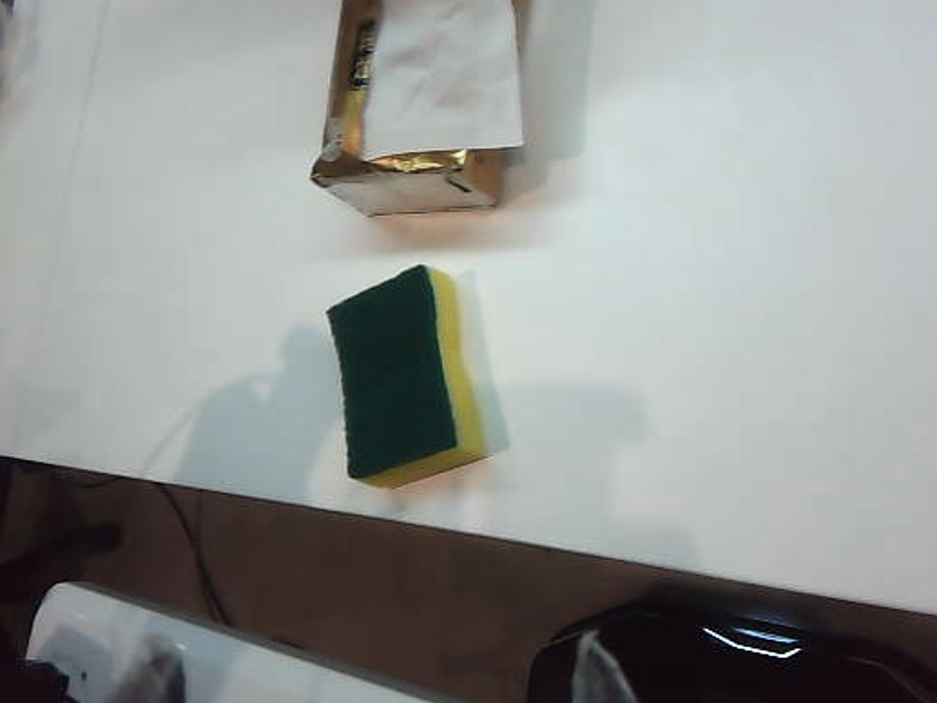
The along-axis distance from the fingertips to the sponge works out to 29.1 cm.
